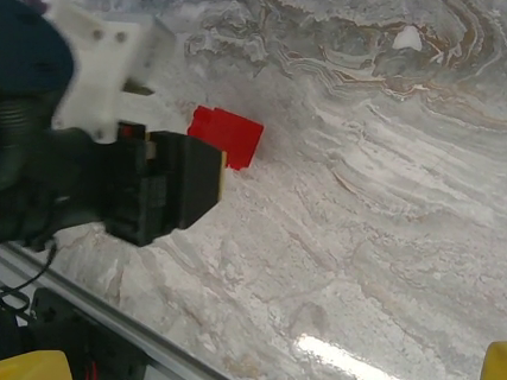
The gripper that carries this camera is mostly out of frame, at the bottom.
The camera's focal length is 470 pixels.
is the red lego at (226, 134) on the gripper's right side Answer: No.
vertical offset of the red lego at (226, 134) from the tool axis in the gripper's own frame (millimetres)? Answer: down 45
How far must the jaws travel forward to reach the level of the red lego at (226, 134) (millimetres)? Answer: 288
